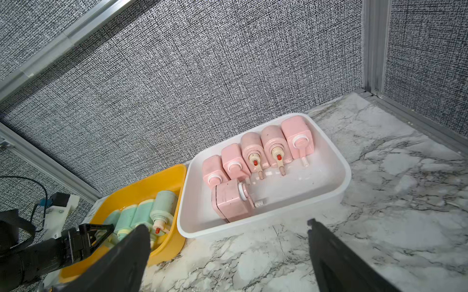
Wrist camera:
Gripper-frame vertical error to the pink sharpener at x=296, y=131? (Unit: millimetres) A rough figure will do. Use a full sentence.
In the gripper frame, the vertical correction needed to align with the pink sharpener at x=296, y=131 is 59 millimeters down.
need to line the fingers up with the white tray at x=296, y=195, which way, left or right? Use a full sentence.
Measured against the claw, the white tray lies right.
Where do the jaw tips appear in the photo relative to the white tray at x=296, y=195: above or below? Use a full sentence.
The jaw tips appear below the white tray at x=296, y=195 in the photo.
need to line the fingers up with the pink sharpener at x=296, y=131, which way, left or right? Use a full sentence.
Measured against the claw, the pink sharpener at x=296, y=131 lies right.
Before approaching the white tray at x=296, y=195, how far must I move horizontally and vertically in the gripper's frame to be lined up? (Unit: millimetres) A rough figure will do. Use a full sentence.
Aligning the claw with the white tray at x=296, y=195 in gripper coordinates takes 147 millimeters right and 169 millimeters down.
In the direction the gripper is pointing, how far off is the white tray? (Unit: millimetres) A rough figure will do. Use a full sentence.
Depth-wise, along the approach, the white tray lies in front of the fingers by 209 millimeters.
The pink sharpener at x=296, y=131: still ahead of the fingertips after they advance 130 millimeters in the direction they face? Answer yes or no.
Yes.
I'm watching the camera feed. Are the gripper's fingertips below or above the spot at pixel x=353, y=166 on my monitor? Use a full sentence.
The gripper's fingertips appear below the spot at pixel x=353, y=166 in the camera image.
